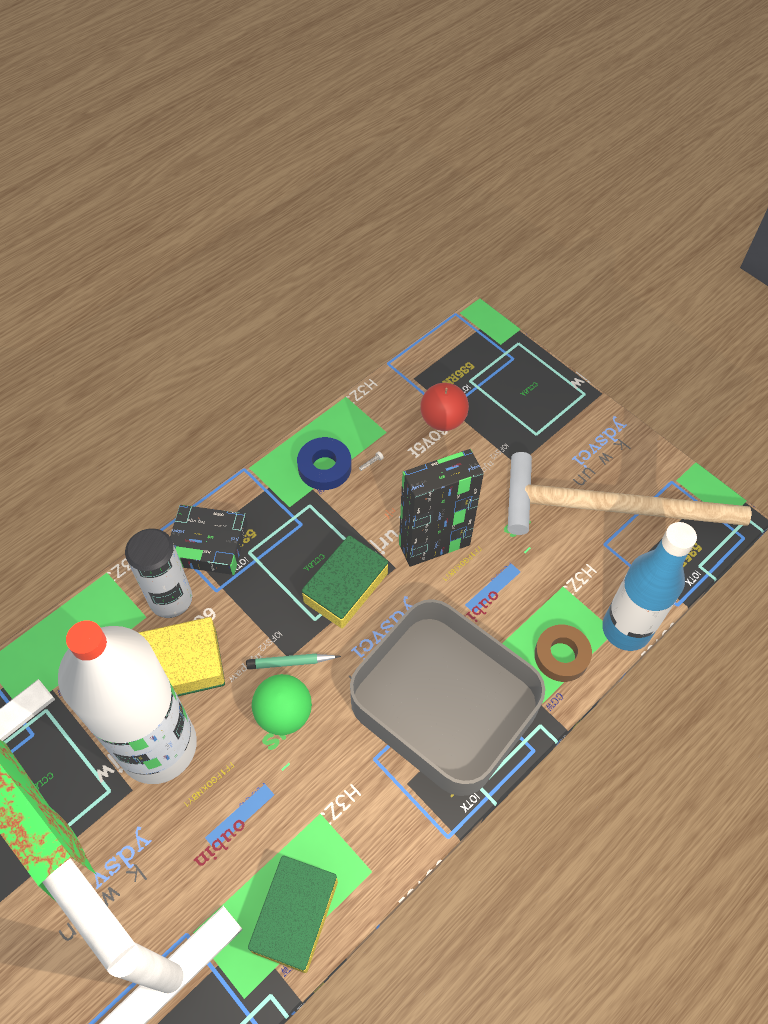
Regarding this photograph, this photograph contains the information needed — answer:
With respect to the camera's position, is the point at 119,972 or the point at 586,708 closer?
the point at 119,972

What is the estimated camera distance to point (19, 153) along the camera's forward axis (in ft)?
8.994

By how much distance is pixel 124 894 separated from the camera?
3.203 ft

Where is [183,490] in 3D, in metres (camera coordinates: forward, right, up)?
(2.165, -0.462, 0.050)

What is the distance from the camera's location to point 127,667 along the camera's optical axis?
825mm

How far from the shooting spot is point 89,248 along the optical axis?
2.551 m

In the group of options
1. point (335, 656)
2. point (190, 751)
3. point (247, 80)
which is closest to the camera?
point (190, 751)

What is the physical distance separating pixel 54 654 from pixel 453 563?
0.492 m

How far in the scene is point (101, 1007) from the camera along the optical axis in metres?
0.924

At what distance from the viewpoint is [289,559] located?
117.6cm

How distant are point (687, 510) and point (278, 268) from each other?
5.331 feet

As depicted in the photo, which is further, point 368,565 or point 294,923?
point 368,565

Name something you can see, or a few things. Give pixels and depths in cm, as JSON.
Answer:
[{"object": "marker", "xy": [288, 661], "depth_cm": 109.6}, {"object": "can", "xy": [159, 572], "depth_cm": 103.1}]

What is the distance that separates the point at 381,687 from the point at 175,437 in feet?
4.294

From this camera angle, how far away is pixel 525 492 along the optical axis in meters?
1.200

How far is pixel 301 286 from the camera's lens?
2.489m

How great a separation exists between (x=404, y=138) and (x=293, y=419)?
106.7cm

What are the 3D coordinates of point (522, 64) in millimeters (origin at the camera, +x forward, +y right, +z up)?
(2978, 439, 1419)
